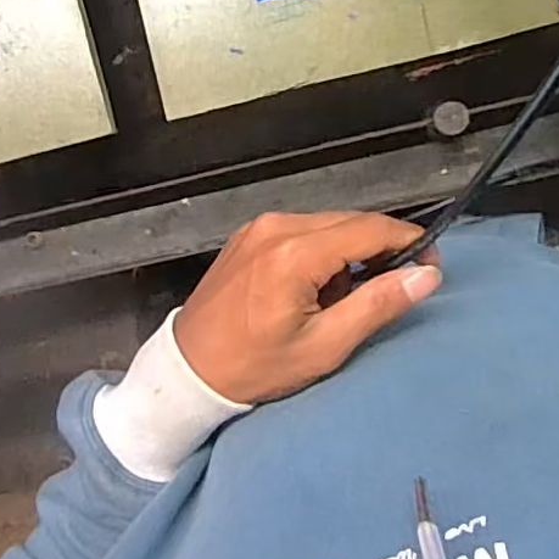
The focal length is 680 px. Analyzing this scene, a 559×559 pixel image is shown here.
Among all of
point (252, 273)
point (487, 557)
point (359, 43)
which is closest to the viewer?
point (487, 557)

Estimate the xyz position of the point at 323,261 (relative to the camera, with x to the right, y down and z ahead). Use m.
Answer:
(0.018, -0.009, 0.307)

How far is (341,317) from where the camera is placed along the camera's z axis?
1.038 ft

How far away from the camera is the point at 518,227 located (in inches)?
19.84

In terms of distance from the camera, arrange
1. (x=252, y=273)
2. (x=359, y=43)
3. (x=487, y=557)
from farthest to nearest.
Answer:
1. (x=359, y=43)
2. (x=252, y=273)
3. (x=487, y=557)

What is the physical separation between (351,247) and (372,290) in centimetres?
2.4

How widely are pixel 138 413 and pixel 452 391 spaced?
0.477 ft

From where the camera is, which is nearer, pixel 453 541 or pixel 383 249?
pixel 453 541

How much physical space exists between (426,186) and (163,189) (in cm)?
21.8

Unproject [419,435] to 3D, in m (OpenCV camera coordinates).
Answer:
(0.054, 0.061, 0.288)

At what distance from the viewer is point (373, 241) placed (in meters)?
0.32

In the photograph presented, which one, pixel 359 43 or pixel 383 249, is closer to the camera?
pixel 383 249

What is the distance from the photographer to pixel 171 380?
0.32 meters

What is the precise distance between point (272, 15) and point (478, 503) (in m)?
0.43

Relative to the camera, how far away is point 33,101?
0.56 m

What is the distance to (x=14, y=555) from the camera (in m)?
0.39

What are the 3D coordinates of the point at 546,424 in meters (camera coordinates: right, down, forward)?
(0.098, 0.053, 0.280)

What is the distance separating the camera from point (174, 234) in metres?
0.59

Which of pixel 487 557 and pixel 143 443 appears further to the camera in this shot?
pixel 143 443

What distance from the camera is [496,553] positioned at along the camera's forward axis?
22.3 centimetres

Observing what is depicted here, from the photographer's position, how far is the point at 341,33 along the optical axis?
551 mm

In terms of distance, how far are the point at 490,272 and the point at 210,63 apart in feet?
0.98

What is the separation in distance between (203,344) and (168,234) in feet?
0.95
